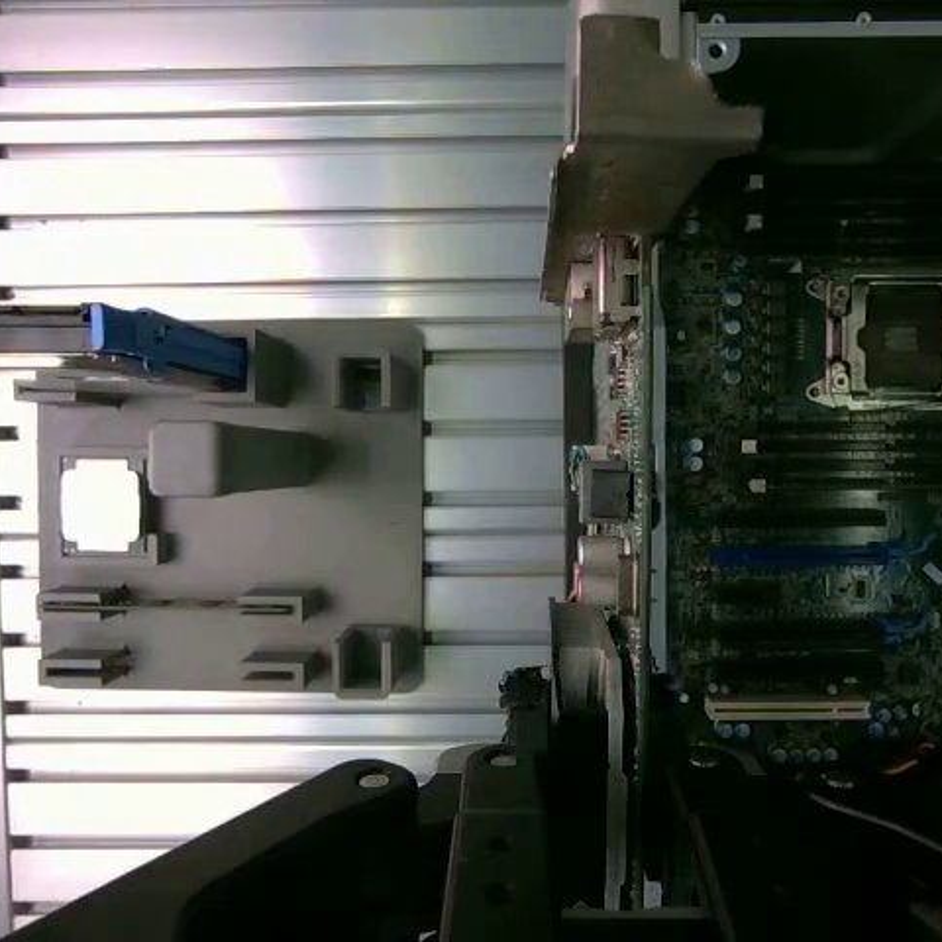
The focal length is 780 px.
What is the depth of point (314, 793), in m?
0.097
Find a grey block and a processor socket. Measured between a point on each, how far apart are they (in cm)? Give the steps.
Grey block: pixel (201, 460), depth ≈ 29.2 cm
Processor socket: pixel (903, 332), depth ≈ 40.9 cm
Offset across the image ≈ 32.9 cm
Depth offset = 40.9 - 29.2 = 11.7 cm
Distance = √(offset across the image² + depth offset²) = √(32.9² + 11.7²) = 34.9 cm
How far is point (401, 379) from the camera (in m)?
0.413
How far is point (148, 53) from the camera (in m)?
0.432
